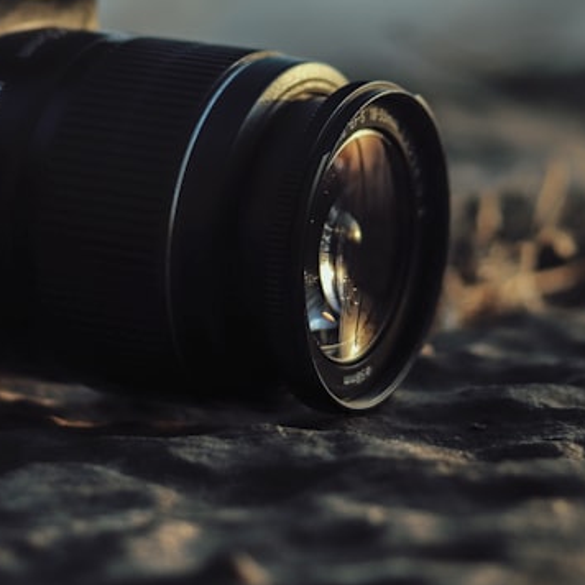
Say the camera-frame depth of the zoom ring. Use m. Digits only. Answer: 0.551
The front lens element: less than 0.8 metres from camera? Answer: yes
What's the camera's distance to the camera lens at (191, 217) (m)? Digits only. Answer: 0.545
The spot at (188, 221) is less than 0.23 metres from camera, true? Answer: no
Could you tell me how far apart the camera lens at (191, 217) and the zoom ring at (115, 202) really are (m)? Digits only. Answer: 0.015
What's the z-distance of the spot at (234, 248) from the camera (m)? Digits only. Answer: 0.547
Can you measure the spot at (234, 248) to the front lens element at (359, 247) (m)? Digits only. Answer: 0.035
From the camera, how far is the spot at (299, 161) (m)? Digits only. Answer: 0.543
